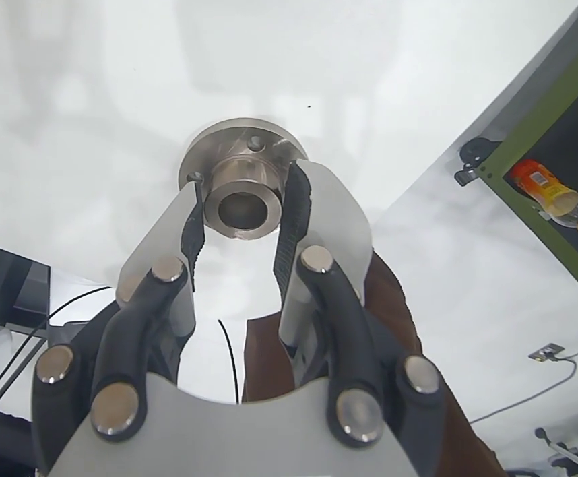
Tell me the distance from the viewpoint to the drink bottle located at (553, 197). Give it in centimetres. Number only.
68.6
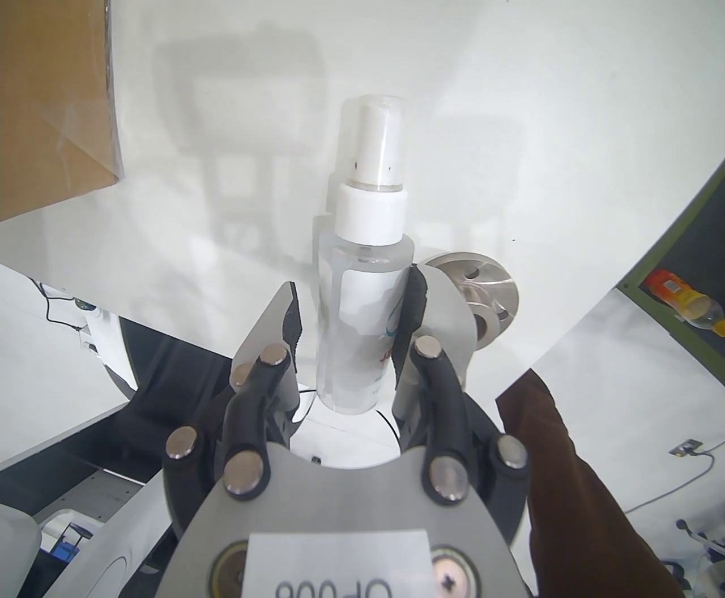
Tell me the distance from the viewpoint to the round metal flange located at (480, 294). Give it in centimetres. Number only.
12.3
